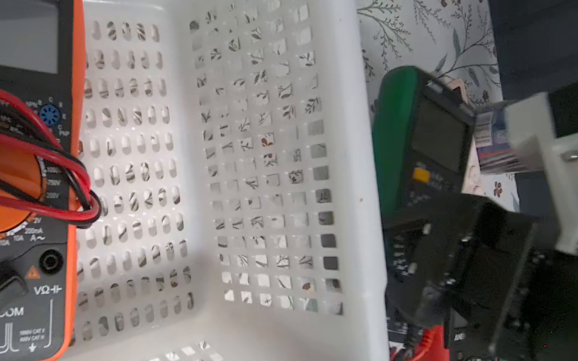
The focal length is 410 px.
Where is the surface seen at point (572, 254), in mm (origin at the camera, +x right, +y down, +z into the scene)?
(148, 40, 272)

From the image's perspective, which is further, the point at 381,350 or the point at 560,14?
the point at 560,14

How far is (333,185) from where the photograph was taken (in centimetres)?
20.7

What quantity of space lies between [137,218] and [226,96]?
0.278ft

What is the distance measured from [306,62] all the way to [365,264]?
0.306ft

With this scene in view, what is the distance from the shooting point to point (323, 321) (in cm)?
21.3

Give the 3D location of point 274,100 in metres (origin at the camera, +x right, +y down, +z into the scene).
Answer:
(-0.010, -0.039, 0.221)

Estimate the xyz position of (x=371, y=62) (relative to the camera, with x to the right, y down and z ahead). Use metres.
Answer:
(0.063, -0.093, 0.385)

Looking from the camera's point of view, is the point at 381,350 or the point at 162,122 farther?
the point at 162,122

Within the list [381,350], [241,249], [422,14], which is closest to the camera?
[381,350]

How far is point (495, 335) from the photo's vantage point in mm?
239

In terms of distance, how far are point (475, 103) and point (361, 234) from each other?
0.343 m

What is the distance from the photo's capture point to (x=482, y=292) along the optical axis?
248 mm

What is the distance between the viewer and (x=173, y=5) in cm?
24.7

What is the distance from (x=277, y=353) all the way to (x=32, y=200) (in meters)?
0.145

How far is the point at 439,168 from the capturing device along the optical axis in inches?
14.86

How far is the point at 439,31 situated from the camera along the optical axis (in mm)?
459

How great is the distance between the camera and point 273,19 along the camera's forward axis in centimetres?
21.5

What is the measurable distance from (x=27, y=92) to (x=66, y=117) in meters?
0.019

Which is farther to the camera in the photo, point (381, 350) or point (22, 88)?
point (381, 350)

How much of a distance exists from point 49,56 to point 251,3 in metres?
0.107

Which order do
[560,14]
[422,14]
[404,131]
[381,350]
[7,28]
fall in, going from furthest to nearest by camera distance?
[560,14] → [422,14] → [404,131] → [381,350] → [7,28]

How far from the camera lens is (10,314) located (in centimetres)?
14.6
